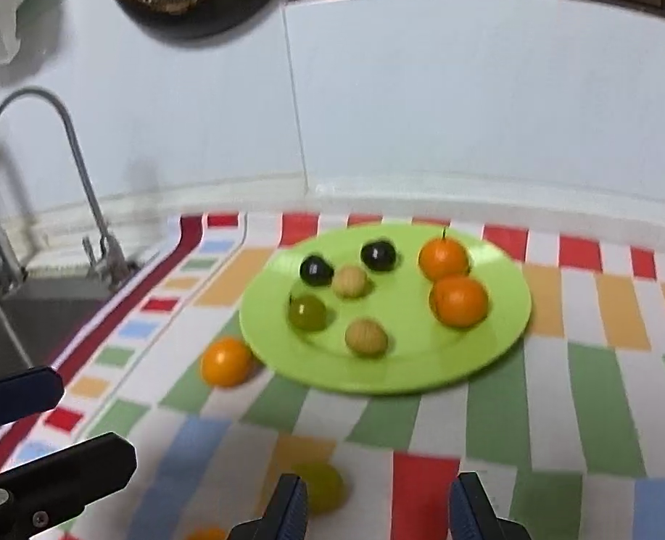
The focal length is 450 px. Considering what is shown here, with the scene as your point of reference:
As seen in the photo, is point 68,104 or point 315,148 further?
point 68,104

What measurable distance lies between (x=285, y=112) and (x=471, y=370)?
0.321m

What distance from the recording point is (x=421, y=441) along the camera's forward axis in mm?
231

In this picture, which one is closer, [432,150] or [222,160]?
[432,150]

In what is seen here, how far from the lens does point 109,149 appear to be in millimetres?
523

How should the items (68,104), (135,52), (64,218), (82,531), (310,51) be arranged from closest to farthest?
(82,531)
(310,51)
(135,52)
(68,104)
(64,218)

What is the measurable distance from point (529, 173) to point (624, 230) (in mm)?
108

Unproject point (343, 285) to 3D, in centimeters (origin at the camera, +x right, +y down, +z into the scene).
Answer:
(0.8, 1.2, 34.8)

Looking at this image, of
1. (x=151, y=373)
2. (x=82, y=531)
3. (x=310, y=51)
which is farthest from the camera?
(x=310, y=51)

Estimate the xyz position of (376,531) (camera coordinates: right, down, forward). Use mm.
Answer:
(19, 124, 186)

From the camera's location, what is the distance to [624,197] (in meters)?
0.369

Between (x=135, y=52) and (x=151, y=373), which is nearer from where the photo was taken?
(x=151, y=373)

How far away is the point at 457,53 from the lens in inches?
14.14

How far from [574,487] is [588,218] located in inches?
11.00

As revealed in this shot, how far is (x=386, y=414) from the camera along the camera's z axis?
0.251m

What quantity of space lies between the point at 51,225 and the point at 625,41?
2.528ft

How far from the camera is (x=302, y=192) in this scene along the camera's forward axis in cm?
47.3

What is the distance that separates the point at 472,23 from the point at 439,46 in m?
0.038

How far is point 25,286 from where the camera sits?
57.2 centimetres

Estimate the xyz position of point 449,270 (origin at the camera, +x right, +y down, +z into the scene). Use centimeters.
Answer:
(9.1, -0.1, 34.2)

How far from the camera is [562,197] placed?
38.9 centimetres

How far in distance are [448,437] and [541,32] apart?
0.342 meters

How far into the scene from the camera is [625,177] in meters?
0.358
